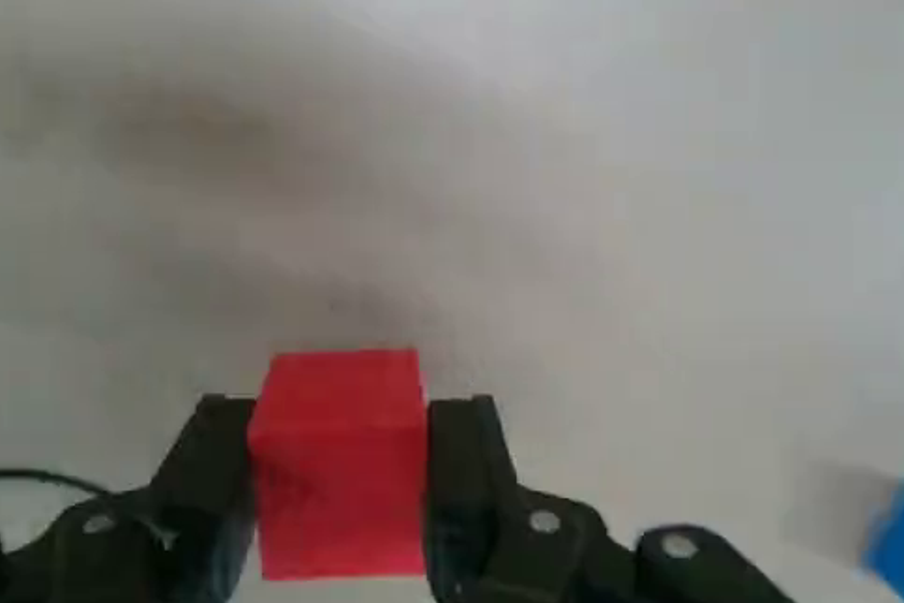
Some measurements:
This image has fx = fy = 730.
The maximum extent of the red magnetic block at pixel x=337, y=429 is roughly 4.4 cm.
